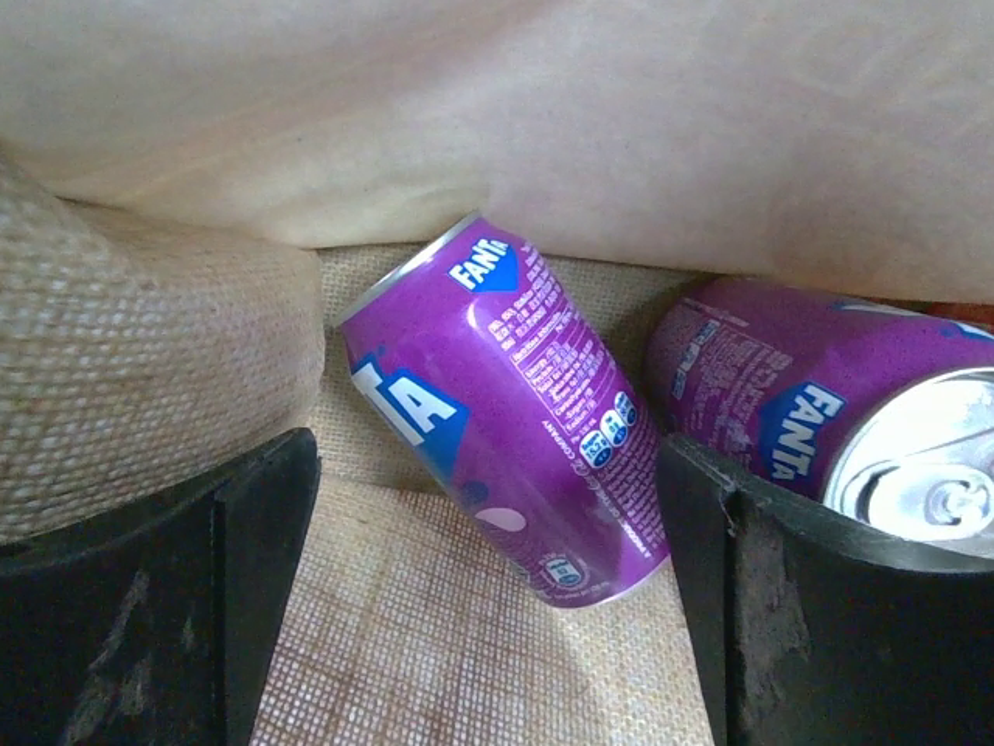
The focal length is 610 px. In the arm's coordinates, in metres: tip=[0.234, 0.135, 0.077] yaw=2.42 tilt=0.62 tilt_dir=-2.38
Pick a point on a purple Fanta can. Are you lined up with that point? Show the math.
Purple Fanta can: at (474, 356)
Going straight down, the gripper lands at: (495, 431)
Offset right in the picture: about -0.005 m
Offset up in the picture: about 0.019 m
Picture right, in the arm's axes = (cos(yaw), sin(yaw)) = (cos(2.42), sin(2.42)) = (-0.751, 0.661)
Picture up, in the arm's axes = (-sin(yaw), cos(yaw)) = (-0.661, -0.751)
Move = offset right * picture right + offset up * picture up = -0.005 * (-0.751, 0.661) + 0.019 * (-0.661, -0.751) = (-0.009, -0.018) m
New position = tip + move = (0.234, 0.135) + (-0.009, -0.018) = (0.225, 0.117) m
Distance to move = sqrt((-0.009)^2 + (-0.018)^2) = 0.02012 m
Lined up (within 0.02 m)? 0.02012 >= 0.02, so no
